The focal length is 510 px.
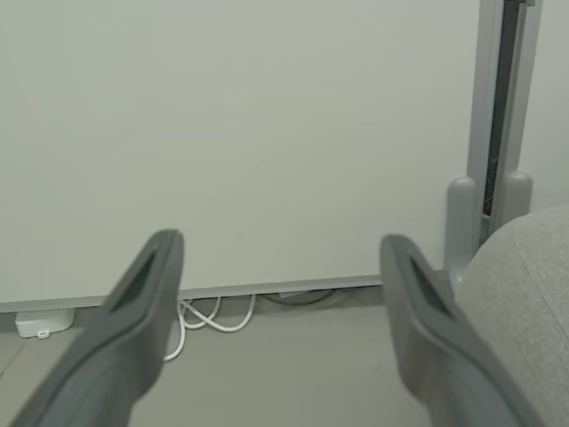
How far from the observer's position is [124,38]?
64.5cm

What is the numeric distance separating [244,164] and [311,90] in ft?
0.469

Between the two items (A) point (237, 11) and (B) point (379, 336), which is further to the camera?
(B) point (379, 336)

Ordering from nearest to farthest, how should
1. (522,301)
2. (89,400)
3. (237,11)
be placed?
(89,400)
(522,301)
(237,11)

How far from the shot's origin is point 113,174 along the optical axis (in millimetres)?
736

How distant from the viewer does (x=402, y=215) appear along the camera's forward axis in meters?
0.765

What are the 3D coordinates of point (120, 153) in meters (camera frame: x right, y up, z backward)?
(-0.235, 0.086, -0.720)

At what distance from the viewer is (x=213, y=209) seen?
76.3cm

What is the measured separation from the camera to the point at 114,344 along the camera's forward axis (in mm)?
78

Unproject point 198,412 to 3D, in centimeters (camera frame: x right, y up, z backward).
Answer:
(-12.4, -28.5, -71.3)

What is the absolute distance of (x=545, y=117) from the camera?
2.261 feet

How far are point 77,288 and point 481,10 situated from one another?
2.415ft

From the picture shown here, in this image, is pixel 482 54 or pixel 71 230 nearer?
pixel 482 54

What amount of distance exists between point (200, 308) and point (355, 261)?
0.997 feet

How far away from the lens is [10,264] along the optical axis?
819 millimetres

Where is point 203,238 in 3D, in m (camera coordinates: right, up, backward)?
(-0.128, -0.039, -0.787)

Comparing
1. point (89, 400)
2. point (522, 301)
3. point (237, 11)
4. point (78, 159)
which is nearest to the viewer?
point (89, 400)

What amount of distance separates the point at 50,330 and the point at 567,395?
84.6cm

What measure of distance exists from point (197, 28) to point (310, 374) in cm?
51.4

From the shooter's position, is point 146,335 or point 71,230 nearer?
point 146,335

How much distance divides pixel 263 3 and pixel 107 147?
29.6 cm

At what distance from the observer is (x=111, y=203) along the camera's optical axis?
0.760 meters

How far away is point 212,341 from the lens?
83.6cm
